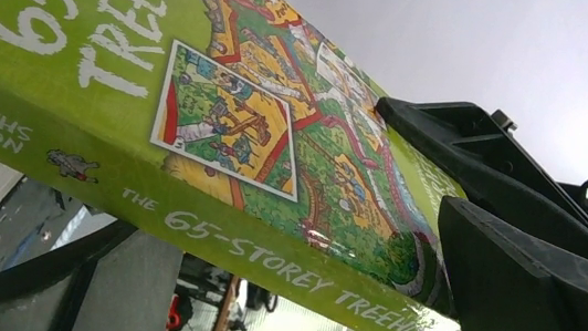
Find the thick paperback book. Give the pixel, then the depth in cm.
(214, 103), 11.7 centimeters

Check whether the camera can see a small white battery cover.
nope

